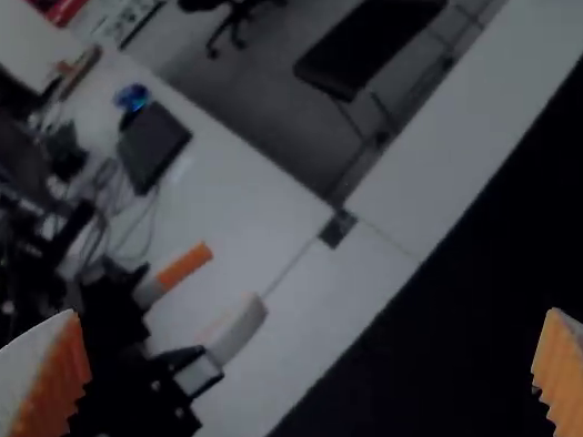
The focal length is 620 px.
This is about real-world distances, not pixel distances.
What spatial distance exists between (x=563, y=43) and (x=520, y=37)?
0.262ft

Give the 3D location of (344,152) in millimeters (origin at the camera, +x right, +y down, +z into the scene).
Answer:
(190, -236, 2191)

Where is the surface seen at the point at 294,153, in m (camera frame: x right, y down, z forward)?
(0.012, -0.248, 2.348)

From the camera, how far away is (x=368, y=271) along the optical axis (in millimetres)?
703

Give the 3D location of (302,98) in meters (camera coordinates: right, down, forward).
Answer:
(0.045, -0.493, 2.483)

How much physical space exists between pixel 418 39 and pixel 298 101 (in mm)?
562

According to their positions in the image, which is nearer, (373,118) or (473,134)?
(473,134)

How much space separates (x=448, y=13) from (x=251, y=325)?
234.3 centimetres

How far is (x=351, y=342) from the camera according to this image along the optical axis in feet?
2.164

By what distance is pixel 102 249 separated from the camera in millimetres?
1268

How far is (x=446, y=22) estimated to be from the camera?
231.2 cm

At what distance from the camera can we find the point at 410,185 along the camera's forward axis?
0.735 metres

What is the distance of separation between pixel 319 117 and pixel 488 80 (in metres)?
1.654

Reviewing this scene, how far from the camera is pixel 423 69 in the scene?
223.1cm

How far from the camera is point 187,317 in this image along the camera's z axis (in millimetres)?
899

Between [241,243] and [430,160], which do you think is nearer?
[430,160]

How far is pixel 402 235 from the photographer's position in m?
0.696

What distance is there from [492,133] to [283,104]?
1921mm

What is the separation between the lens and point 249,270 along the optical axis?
857mm

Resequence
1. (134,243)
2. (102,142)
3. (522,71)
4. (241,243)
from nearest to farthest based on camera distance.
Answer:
(522,71) < (241,243) < (134,243) < (102,142)

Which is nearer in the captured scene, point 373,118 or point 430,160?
point 430,160

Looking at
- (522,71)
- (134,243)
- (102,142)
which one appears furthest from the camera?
(102,142)

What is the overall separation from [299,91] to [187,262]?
220.5 cm
